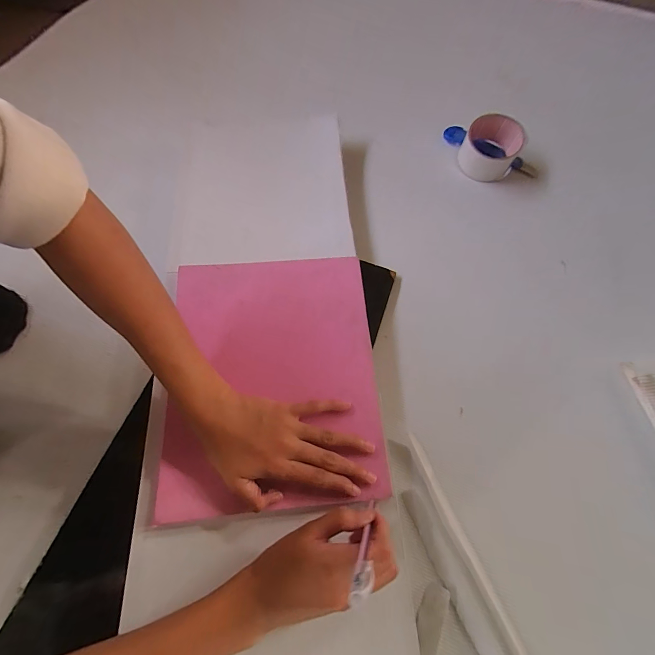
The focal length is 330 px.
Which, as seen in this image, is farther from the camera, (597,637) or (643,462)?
(643,462)

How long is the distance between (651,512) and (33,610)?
2.300ft

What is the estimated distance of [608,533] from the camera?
0.35 metres

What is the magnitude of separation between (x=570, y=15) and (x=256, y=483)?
1.17 metres

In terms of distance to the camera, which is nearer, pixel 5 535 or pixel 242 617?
pixel 242 617

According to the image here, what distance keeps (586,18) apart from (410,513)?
114.7cm

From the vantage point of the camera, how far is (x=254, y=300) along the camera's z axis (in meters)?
0.39

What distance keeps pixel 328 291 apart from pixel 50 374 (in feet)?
1.12

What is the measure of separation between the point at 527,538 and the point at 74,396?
1.713 feet

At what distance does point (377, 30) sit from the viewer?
96.3 centimetres

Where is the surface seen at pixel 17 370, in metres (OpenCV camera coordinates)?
(-0.365, 0.050, 0.390)

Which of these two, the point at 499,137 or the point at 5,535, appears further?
the point at 499,137

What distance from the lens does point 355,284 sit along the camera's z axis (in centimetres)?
39.1

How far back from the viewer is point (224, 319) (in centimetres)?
37.7

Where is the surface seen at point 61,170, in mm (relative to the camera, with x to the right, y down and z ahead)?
(-183, -108, 227)

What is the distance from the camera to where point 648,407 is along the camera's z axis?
1.247 ft

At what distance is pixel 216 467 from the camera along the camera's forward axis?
0.30 metres

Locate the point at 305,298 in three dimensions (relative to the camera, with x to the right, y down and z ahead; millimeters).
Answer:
(-26, -34, 385)

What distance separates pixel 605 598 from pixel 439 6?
112.9 cm

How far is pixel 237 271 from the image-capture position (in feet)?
1.31

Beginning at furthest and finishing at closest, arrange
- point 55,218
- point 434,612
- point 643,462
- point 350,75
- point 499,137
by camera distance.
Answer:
point 350,75
point 499,137
point 643,462
point 434,612
point 55,218

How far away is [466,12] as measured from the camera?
80.1cm

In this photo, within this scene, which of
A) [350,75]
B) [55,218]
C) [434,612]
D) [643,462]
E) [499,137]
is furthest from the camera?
[350,75]
